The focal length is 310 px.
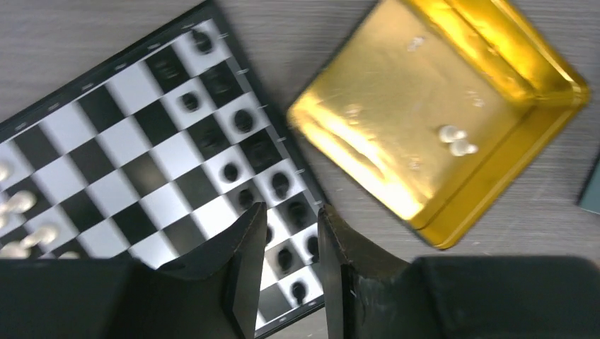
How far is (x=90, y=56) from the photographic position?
10.04 inches

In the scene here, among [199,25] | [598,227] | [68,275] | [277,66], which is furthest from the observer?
[598,227]

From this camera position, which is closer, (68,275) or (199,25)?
(68,275)

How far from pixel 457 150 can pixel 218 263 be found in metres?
0.260

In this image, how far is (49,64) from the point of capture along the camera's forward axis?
255 millimetres

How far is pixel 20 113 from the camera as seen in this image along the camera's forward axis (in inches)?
9.70

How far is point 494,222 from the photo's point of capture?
29.7 centimetres

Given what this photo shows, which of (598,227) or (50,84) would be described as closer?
(50,84)

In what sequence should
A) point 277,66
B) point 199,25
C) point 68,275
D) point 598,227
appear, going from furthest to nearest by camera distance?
point 598,227 → point 277,66 → point 199,25 → point 68,275

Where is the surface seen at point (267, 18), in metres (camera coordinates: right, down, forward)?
(-0.025, -0.132, 0.257)

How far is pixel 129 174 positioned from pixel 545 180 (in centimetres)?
38.3

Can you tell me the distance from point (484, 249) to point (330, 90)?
219mm

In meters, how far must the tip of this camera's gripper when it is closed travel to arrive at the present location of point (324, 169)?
0.133

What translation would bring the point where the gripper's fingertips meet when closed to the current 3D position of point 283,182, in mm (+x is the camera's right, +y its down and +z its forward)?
(-8, -10, 114)

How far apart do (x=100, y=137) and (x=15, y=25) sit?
4.48 inches

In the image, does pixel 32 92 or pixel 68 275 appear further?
pixel 32 92

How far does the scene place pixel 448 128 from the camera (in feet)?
0.891

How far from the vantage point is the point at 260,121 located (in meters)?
0.254

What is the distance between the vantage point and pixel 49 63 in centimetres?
25.5

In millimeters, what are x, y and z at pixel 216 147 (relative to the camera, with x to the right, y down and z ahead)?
(-66, -21, 255)

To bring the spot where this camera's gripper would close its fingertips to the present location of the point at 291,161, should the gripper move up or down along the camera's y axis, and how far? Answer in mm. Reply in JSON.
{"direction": "up", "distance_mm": 28}

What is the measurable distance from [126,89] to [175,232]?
125mm

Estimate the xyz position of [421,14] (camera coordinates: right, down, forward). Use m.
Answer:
(0.107, -0.136, 0.259)

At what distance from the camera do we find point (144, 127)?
25.1cm

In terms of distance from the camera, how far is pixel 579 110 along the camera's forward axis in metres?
0.228

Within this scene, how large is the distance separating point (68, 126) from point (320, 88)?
211 mm

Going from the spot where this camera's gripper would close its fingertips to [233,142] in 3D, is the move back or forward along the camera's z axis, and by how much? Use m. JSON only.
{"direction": "forward", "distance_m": 0.107}
